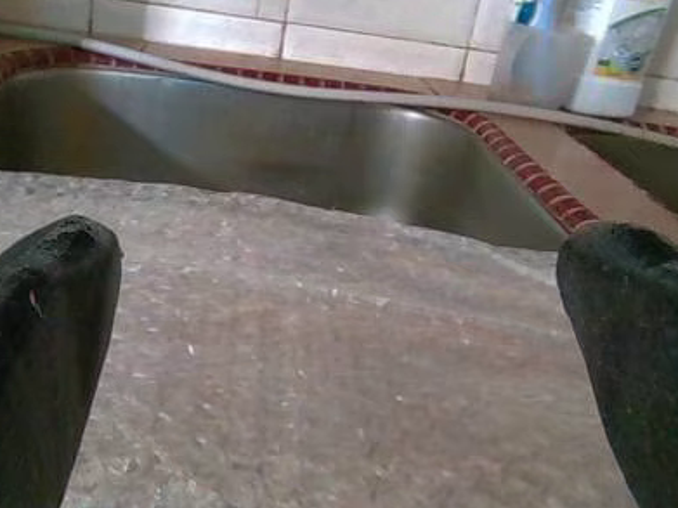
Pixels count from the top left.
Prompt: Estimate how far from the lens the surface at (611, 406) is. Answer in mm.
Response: 93 mm

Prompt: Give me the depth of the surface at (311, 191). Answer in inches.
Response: 26.1 in

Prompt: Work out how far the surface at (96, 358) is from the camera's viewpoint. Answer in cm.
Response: 9.2 cm

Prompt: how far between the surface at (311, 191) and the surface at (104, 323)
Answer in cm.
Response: 57.0 cm

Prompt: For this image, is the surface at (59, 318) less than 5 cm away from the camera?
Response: no

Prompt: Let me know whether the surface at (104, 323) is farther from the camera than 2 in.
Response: yes

